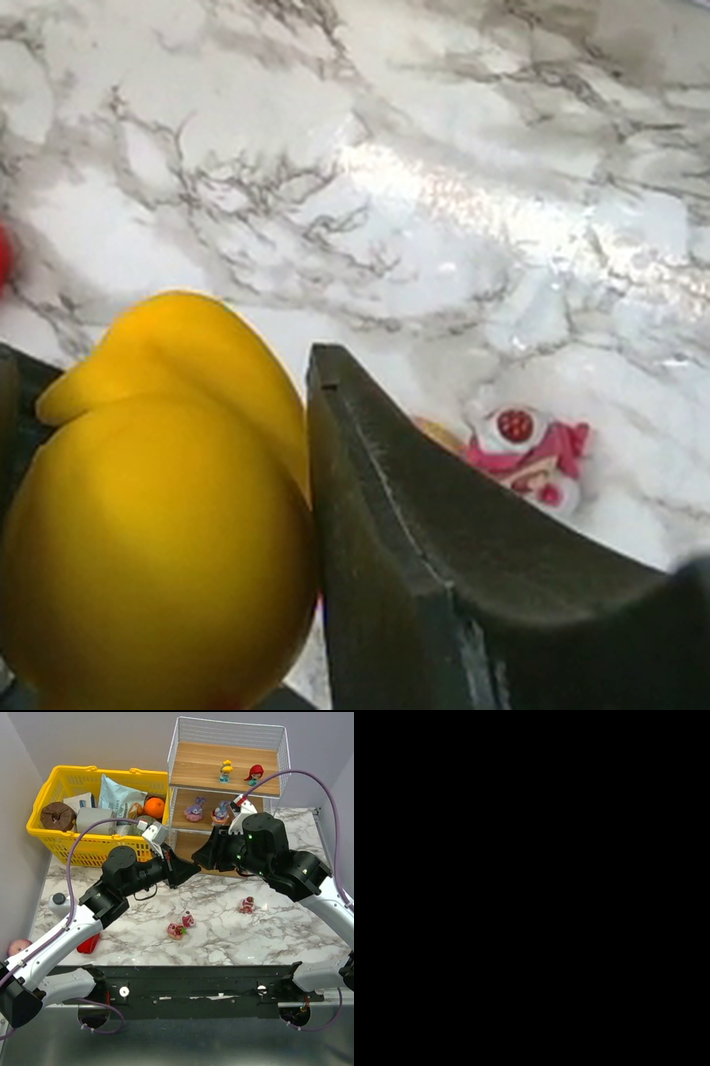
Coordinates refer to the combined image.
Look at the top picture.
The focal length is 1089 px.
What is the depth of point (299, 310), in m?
0.535
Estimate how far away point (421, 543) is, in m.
0.082
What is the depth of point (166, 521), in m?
0.116
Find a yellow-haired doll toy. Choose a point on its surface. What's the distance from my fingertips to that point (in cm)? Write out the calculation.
Where the fingertips would meet: pixel (164, 373), depth ≈ 14.9 cm
Yellow-haired doll toy: pixel (161, 539), depth ≈ 11.5 cm
Forward = object depth - fingertip depth = 11.5 - 14.9 = -3.4 cm
Right of the fingertips ≈ 0.1 cm
Down from the fingertips ≈ 1.3 cm
Total distance = √(forward² + right² + down²) = √((-3.4)² + 0.1² + 1.3²) = 3.6 cm
